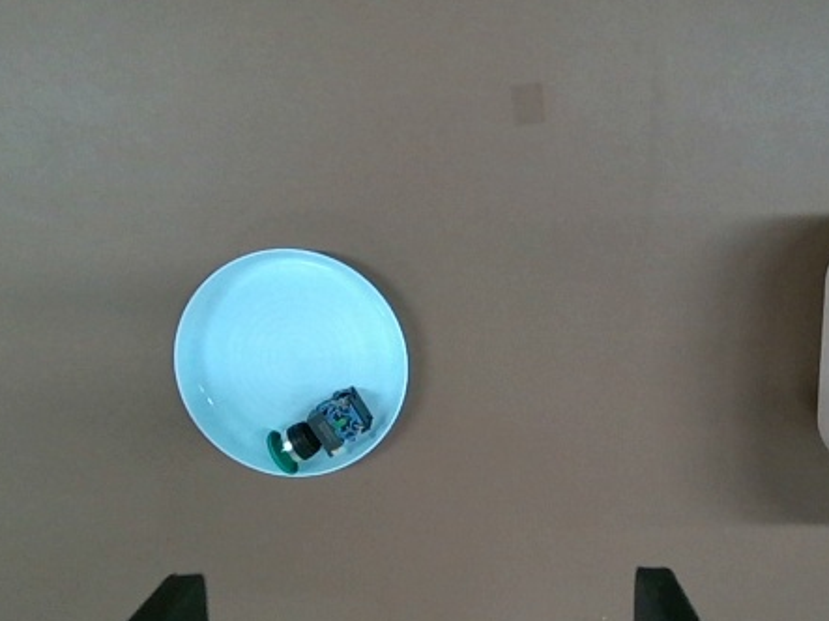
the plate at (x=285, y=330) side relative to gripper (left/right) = Left.
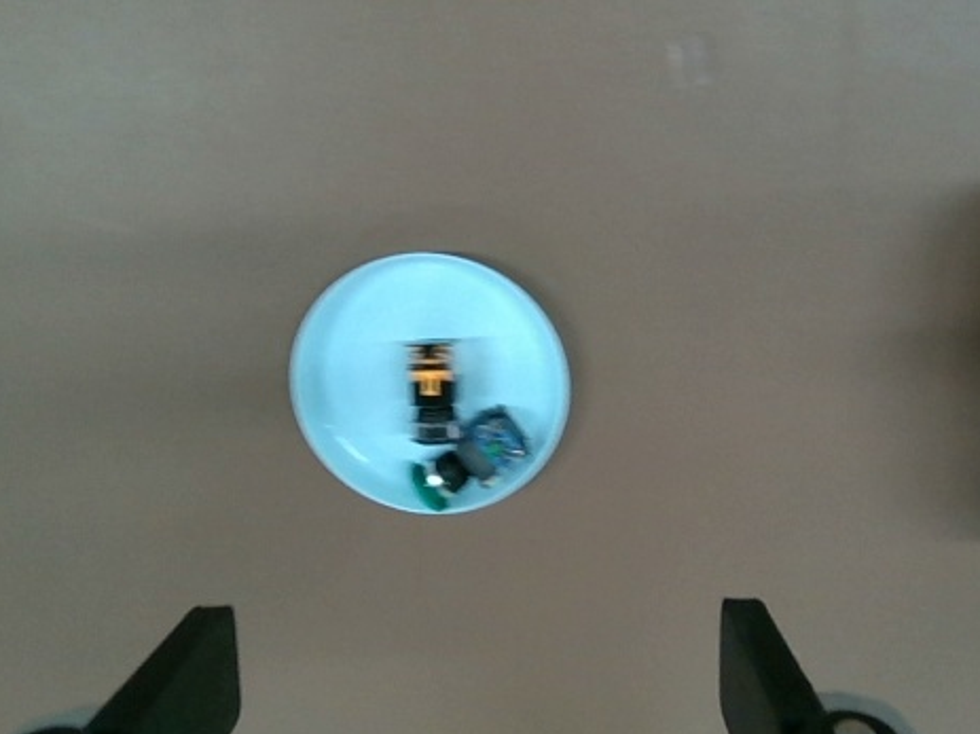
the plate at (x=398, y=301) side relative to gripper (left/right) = Left.
